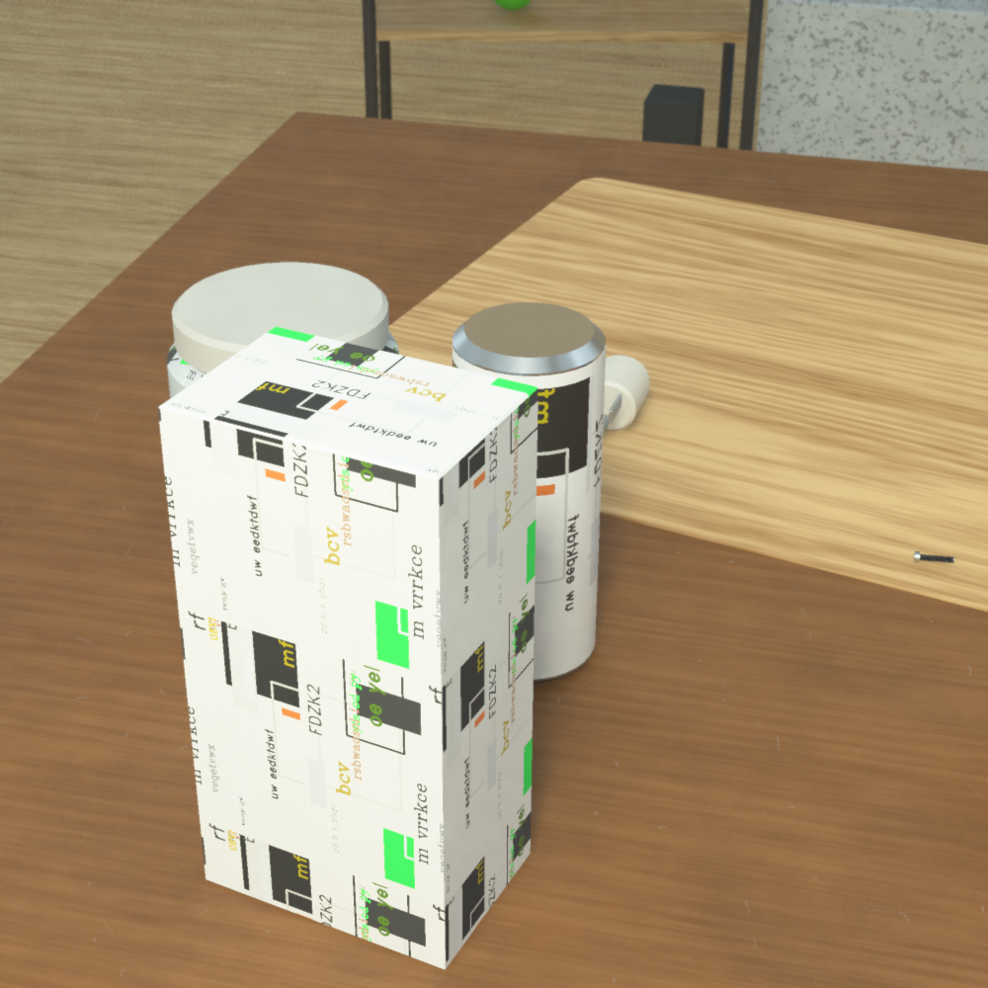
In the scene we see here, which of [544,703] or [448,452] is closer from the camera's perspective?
[448,452]

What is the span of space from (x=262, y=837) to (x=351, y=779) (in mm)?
48

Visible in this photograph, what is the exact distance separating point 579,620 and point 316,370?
189 millimetres

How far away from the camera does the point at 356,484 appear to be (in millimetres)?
474

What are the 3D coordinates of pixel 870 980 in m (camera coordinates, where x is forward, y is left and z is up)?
(0.543, -0.113, -0.146)

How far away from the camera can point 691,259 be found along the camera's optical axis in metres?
1.019

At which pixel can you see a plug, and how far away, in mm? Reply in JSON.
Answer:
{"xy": [623, 391], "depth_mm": 828}

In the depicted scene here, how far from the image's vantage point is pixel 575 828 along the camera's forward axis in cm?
60.2

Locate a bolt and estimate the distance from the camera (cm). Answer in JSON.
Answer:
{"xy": [933, 558], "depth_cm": 74.2}

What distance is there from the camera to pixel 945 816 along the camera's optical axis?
608mm

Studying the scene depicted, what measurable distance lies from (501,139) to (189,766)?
0.662 m

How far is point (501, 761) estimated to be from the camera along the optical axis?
547 millimetres

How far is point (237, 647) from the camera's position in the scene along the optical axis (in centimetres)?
52.3

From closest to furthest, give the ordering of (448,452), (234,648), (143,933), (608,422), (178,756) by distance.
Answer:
1. (448,452)
2. (234,648)
3. (143,933)
4. (178,756)
5. (608,422)

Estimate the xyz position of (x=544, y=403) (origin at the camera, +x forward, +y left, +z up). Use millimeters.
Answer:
(609, -17, 30)

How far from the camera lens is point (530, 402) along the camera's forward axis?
1.649ft

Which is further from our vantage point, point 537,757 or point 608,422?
point 608,422

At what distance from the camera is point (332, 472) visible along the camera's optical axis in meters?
0.476

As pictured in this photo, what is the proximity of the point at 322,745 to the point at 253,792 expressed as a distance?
0.038 metres
